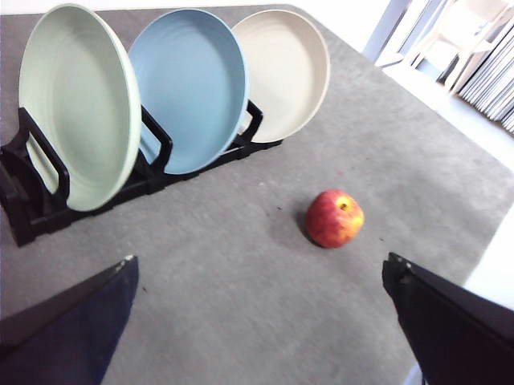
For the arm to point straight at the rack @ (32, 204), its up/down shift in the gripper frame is 7 cm down.
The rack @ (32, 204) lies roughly 35 cm from the fingertips.
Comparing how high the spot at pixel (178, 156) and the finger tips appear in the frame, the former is higher.
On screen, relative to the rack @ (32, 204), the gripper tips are lower.
